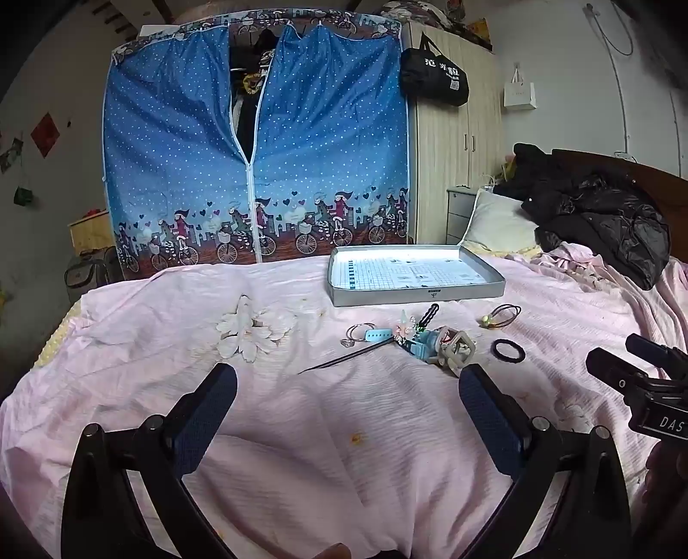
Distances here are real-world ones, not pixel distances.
Checking: how far is the point at [386, 159] from the point at [239, 124]?

0.712 m

So how far is the point at [266, 99] from the point at [566, 368]?

1.306 m

For the point at [566, 368] and the point at [386, 159], which is farther from the camera?

the point at [386, 159]

How far do you reckon the point at [262, 134] is from the point at [396, 238]?

0.865 m

I'd like the distance from the camera to the point at [396, 238].

1.383 m

Tell me the distance from the viewpoint to the point at [266, 99].

0.890 m

checking depth order, the point at [239, 124] or the point at [249, 319] nearer the camera?

the point at [249, 319]

Quick one: depth of the point at [262, 134]?

0.986 m

